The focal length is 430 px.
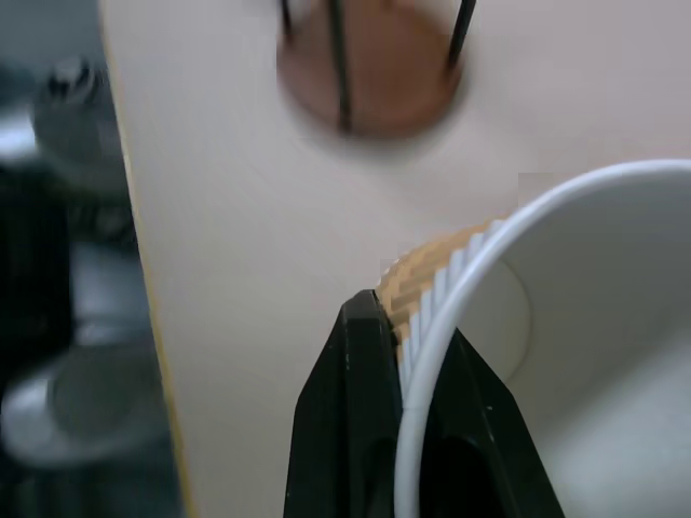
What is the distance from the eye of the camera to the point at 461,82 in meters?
0.23

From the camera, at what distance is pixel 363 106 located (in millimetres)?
217

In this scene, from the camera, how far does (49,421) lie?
1.097 ft

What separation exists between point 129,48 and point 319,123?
126mm

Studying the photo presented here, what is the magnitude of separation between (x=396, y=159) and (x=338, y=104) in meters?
0.04

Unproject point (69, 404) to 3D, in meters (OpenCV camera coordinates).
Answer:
(-0.219, 0.113, 0.344)

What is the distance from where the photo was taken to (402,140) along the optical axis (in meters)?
0.22

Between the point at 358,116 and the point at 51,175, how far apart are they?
12.19 inches

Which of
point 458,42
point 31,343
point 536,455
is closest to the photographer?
point 536,455

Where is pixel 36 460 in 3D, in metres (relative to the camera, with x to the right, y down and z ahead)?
(-0.242, 0.156, 0.338)

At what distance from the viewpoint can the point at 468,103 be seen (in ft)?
0.73

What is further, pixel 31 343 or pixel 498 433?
pixel 31 343

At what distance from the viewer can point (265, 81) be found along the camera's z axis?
234 mm

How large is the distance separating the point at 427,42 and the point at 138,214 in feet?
0.58

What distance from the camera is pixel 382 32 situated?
0.737ft

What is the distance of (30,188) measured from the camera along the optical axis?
371 millimetres

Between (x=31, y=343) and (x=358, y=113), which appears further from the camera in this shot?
(x=31, y=343)

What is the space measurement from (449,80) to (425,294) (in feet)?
0.61

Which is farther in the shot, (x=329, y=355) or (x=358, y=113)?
(x=358, y=113)

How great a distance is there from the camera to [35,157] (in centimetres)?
36.2

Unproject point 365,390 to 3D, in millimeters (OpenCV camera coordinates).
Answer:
(4, 18, 61)

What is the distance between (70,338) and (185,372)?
21.3 centimetres

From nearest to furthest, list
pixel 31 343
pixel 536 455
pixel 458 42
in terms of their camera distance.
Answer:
pixel 536 455, pixel 458 42, pixel 31 343
